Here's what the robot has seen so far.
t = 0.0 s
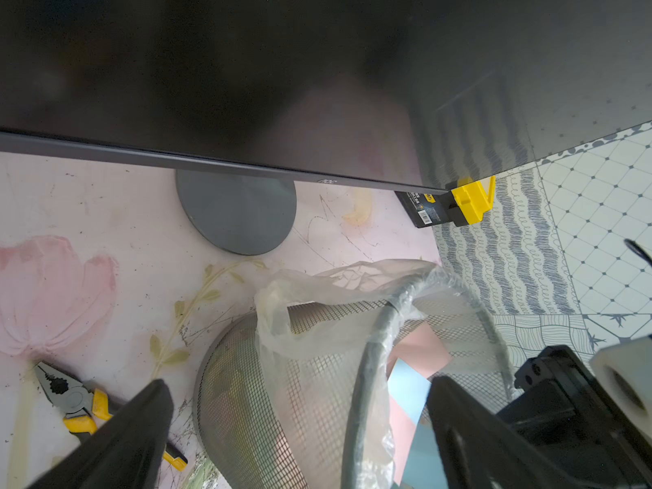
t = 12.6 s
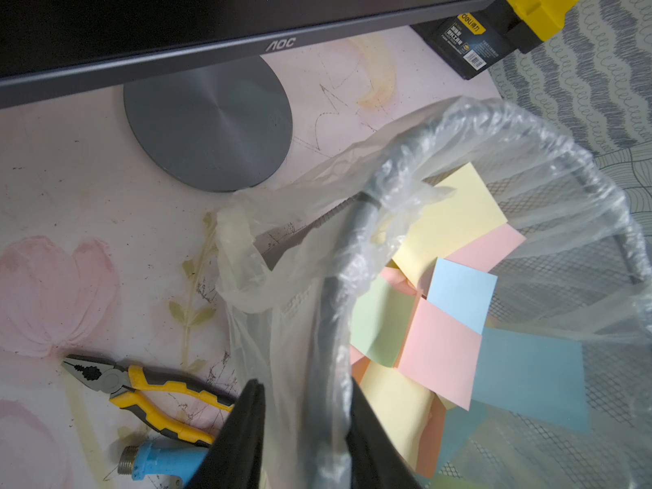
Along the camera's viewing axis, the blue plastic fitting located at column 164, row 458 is 24.7 cm out.
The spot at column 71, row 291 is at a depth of 24.3 cm.
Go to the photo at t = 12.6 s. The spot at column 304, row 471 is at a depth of 7.4 cm.
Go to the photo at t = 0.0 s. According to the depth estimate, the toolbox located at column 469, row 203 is 65.0 cm from the camera.
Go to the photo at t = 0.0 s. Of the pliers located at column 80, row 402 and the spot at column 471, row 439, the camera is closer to the spot at column 471, row 439.
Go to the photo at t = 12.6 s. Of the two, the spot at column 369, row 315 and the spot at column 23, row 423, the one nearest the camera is the spot at column 369, row 315.
